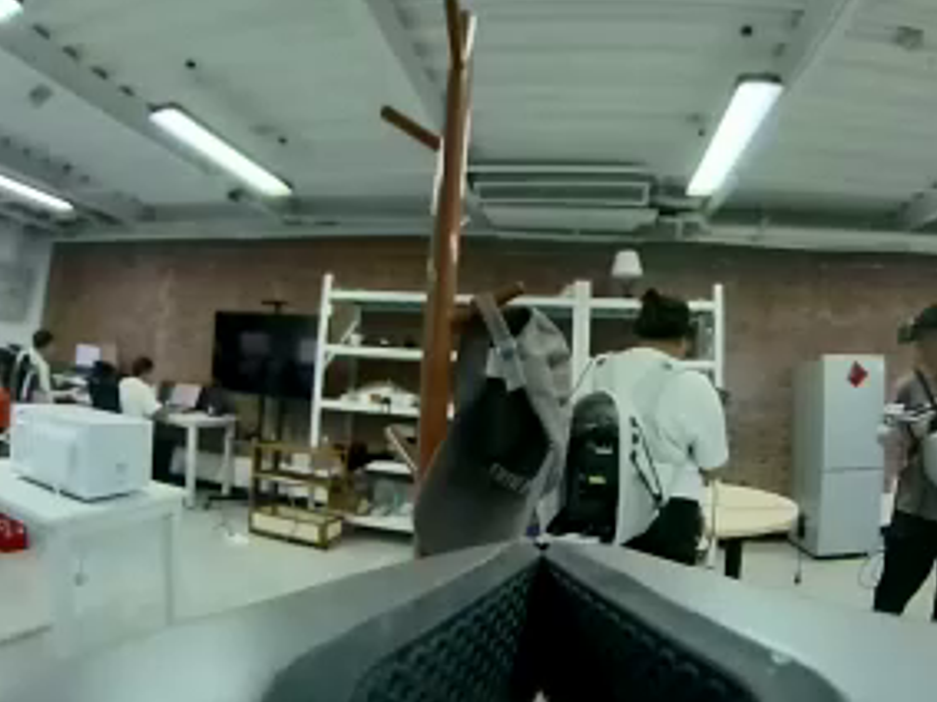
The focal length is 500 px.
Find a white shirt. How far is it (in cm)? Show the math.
Location: (677, 412)
Endpoints: (626, 351), (709, 471)
Apparent size = sqrt((709 - 626)**2 + (471 - 351)**2) = 146 px
Real size ~ 47.8 cm
Distance = focal length * real size / apparent size = 500 * 47.8 / 146 = 163.7 cm
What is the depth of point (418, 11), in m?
2.08
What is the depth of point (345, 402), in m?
3.54
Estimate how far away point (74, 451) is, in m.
1.20
